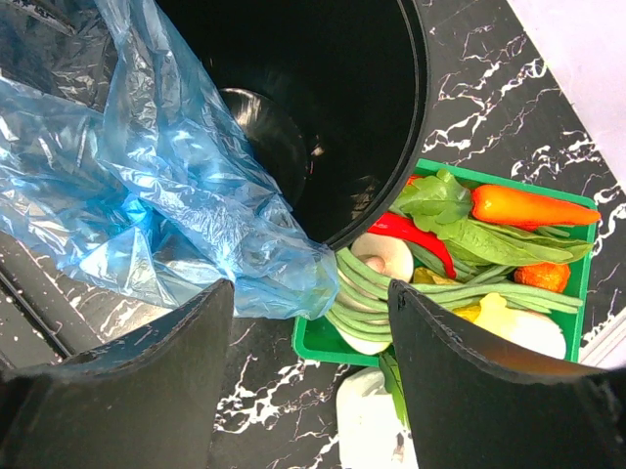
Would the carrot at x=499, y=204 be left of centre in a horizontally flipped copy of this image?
yes
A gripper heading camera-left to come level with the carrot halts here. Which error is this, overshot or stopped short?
overshot
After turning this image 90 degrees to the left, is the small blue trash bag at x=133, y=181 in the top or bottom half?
bottom
